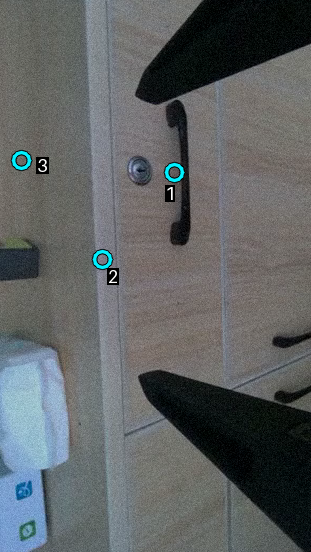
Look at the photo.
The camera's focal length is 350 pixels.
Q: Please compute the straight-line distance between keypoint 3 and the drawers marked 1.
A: 19.2cm.
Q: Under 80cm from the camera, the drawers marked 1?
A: Yes.
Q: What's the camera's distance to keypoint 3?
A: 40.3cm.
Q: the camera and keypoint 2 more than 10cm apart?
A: Yes.
